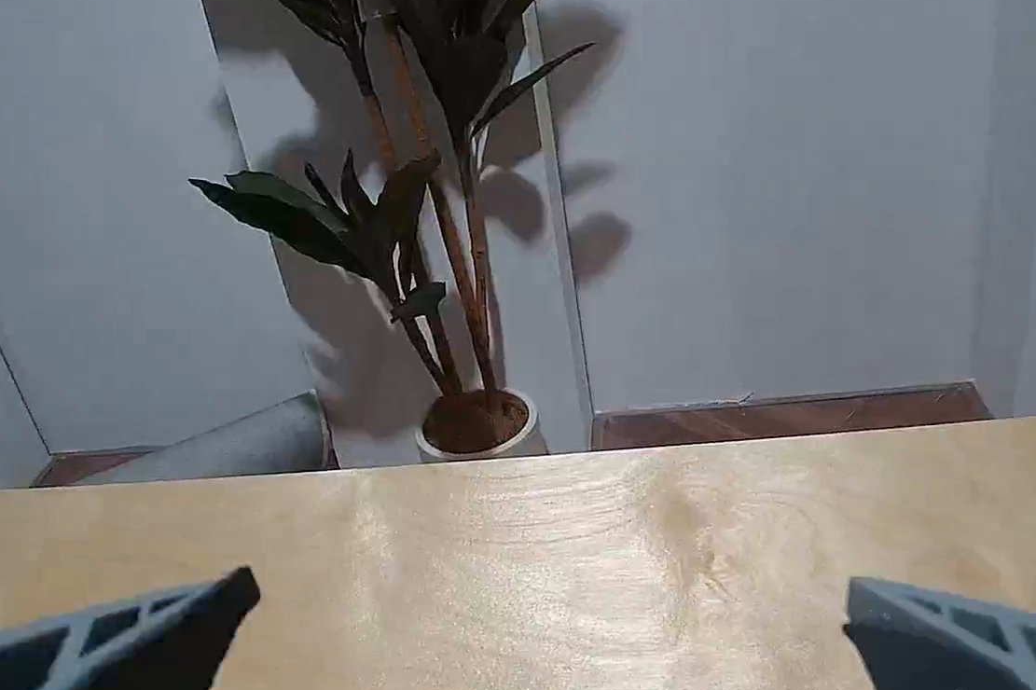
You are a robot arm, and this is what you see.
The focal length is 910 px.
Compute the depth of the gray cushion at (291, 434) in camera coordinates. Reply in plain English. Roughly 167.4 cm from the viewpoint.
